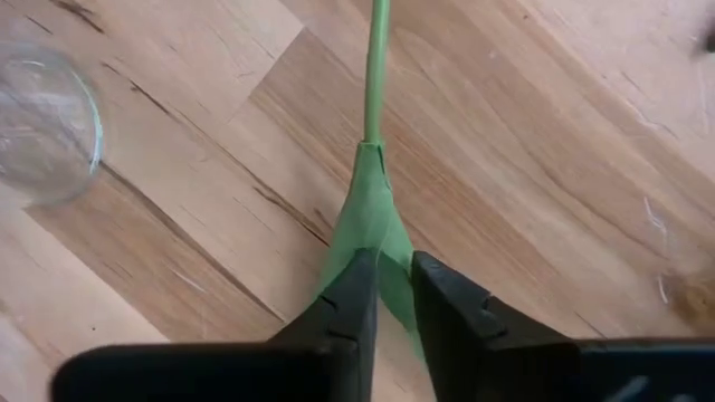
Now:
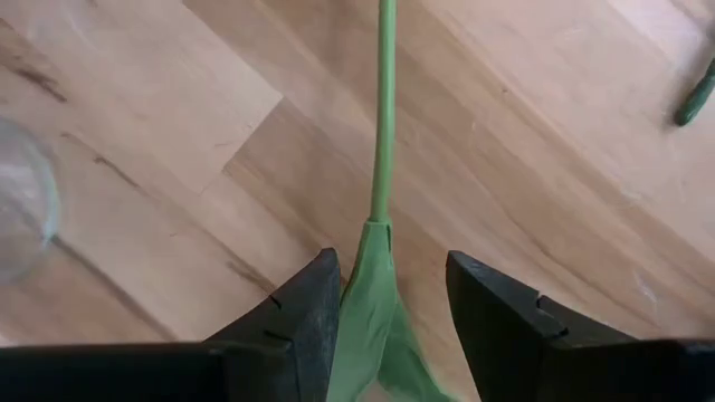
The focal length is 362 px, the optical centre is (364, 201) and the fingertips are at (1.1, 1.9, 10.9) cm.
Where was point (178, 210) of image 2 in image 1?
[207, 137]
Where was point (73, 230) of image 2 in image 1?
[115, 154]
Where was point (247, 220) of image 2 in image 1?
[270, 147]
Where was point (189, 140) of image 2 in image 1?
[216, 69]
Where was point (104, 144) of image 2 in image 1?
[139, 74]
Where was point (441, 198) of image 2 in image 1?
[456, 127]
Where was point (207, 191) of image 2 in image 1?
[233, 119]
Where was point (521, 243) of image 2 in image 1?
[532, 174]
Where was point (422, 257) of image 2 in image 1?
[434, 184]
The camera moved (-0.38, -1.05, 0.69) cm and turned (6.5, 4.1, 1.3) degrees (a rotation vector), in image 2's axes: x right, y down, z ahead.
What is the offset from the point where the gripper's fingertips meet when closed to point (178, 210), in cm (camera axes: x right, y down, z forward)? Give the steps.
In image 1: (207, 137)
Lens distortion: small
With the camera's turn undone = (207, 137) rotated by (-6.5, -4.1, -1.3) degrees = (177, 181)
Shift in y = 181 - 210 = -29 px
Pixels from centre = 181 - 201 = -20 px
Depth = (focal length * move down - pixels from centre * move ahead) / shift = (362 * (-1.05) - (-20) * 0.69) / (-29) = (-380.1 - (-13.8)) / (-29) = -366.3 / (-29) = 12.6 cm
Right of the camera = (x - centre x) * depth / focal length = (178 - 364) * 12.6 / 362 = -6.5 cm
Down from the camera = (y - centre y) * depth / focal length = (210 - 201) * 12.6 / 362 = 0.3 cm
Offset = (right, down, depth) - fingertips = (-6.5, 0.3, 12.6) - (1.1, 1.9, 10.9) = (-7.6, -1.6, 1.7) cm
Would the fingertips close on that exact spot? no
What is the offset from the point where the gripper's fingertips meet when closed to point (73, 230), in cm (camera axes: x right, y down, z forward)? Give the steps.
In image 1: (115, 154)
Lens distortion: small
With the camera's turn undone = (115, 154) rotated by (-6.5, -4.1, -1.3) degrees = (76, 200)
Shift in y = 200 - 230 = -30 px
Pixels from centre = 200 - 201 = -1 px
Depth = (focal length * move down - pixels from centre * move ahead) / shift = (362 * (-1.05) - (-1) * 0.69) / (-30) = (-380.1 - (-0.69)) / (-30) = -379.41 / (-30) = 12.6 cm
Right of the camera: about -10.3 cm
Down from the camera: about 1.0 cm
Offset = (right, down, depth) - fingertips = (-10.3, 1.0, 12.6) - (1.1, 1.9, 10.9) = (-11.4, -0.9, 1.7) cm
Would the fingertips close on that exact spot? no
